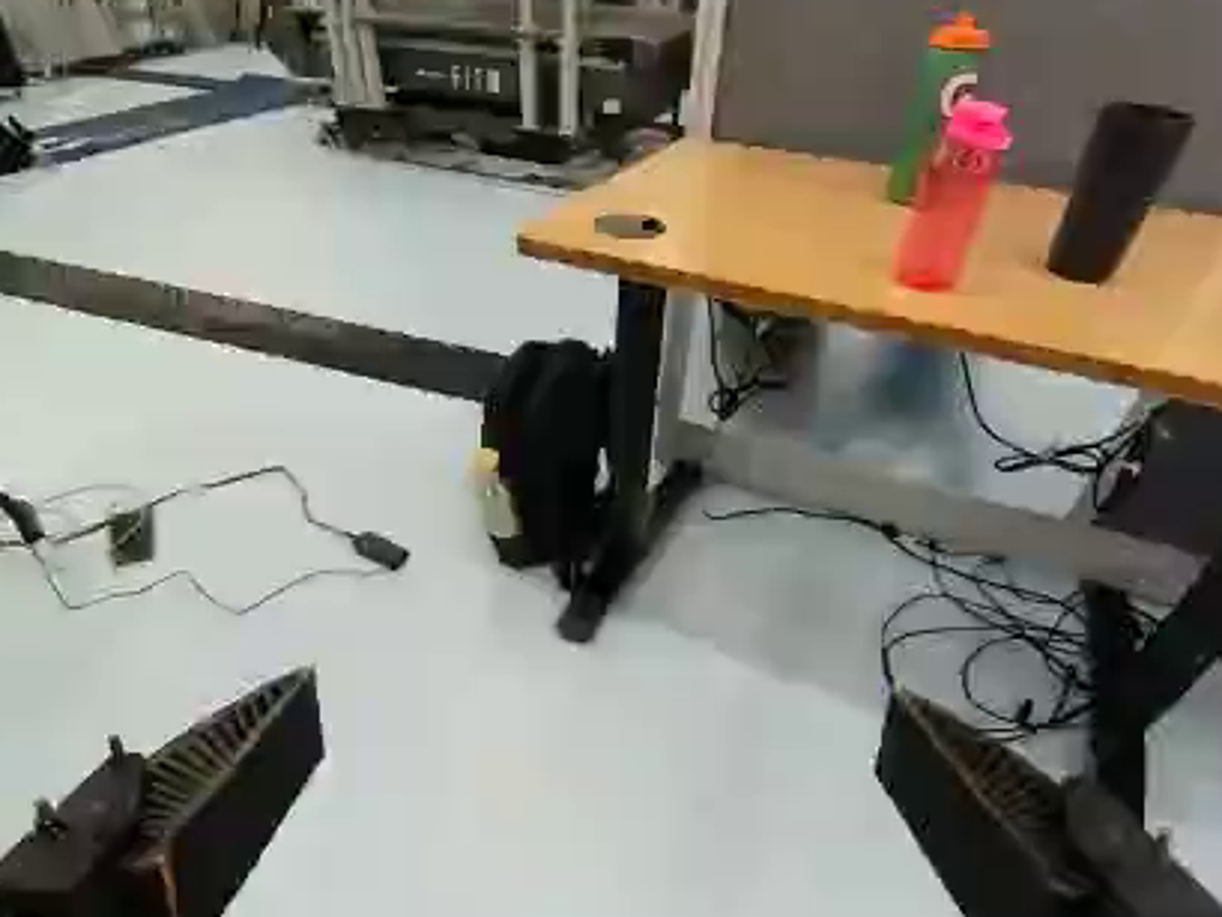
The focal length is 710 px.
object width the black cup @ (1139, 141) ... 3 inches
